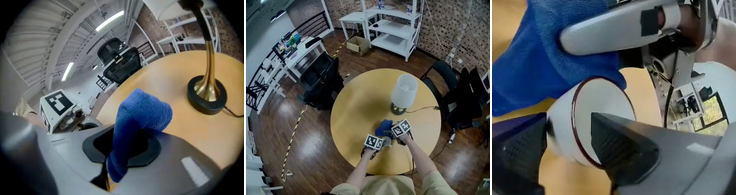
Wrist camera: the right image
Query: need distance the surface at x=519, y=64 to the cloth near x=550, y=45
a: 0.100 m b: 0.060 m c: 0.037 m
Result: c: 0.037 m
Query: What distance separates the cloth near x=550, y=45 from the camera?
a: 0.128 m b: 0.082 m
Result: b: 0.082 m
Query: How far would I have to move to get from the surface at x=529, y=46 to the surface at x=643, y=119 in a straight line?
a: 0.327 m b: 0.632 m
Result: a: 0.327 m
Query: Does the surface at x=622, y=17 lie beyond 0.037 m of the camera?
a: No b: Yes
Result: b: Yes
Query: Depth to the surface at x=526, y=61, please.
a: 0.082 m b: 0.042 m
Result: a: 0.082 m
Query: What's nearer the camera in this picture, the surface at x=632, y=28 or the surface at x=643, y=119?
a: the surface at x=632, y=28 b: the surface at x=643, y=119
Result: a: the surface at x=632, y=28
Query: Based on this photo, what's the distance between the surface at x=526, y=61 and the surface at x=595, y=74?
a: 0.509 m b: 0.132 m c: 0.259 m d: 0.067 m
Result: d: 0.067 m
